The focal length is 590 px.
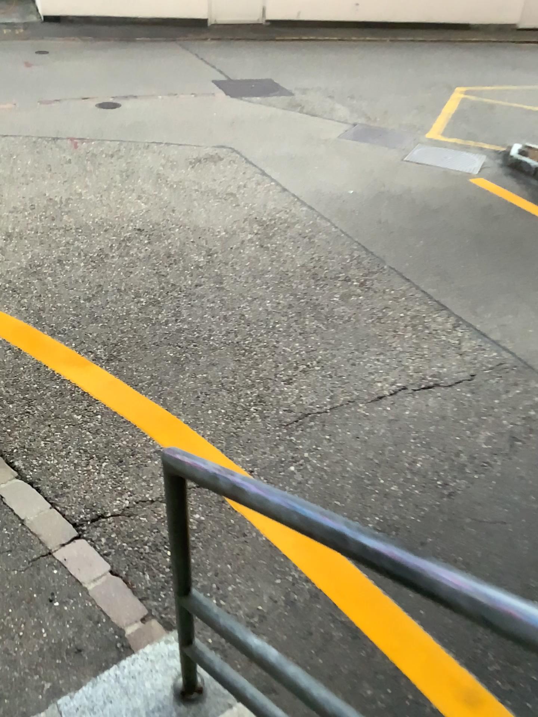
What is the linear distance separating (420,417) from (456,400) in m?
0.22

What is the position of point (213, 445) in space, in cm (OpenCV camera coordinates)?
(-23, 40, 247)

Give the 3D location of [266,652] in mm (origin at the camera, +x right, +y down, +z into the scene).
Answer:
(-3, 548, 1075)

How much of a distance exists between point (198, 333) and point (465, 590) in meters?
2.63

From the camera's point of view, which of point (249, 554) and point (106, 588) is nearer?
point (106, 588)

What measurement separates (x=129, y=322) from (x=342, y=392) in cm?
123

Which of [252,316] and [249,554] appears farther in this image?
[252,316]

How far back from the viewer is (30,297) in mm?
3365

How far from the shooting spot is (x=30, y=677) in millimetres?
1690

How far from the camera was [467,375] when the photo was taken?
290 centimetres

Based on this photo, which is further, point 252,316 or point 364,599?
point 252,316

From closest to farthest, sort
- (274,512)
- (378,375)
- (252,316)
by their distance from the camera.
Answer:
(274,512) → (378,375) → (252,316)

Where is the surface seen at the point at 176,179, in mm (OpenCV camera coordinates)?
(-750, -1408, 4859)

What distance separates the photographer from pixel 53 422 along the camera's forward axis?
2564mm

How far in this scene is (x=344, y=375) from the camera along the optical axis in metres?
2.89

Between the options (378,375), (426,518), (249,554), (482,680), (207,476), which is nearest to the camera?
(207,476)

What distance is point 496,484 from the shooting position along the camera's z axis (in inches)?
92.0

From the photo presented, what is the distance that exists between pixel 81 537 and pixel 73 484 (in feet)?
0.86

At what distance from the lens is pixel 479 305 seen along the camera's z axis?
346cm

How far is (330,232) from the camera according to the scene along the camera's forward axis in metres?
4.16

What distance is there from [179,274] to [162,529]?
185 centimetres

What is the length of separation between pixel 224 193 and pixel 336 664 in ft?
12.0

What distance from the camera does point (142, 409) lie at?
2.55m
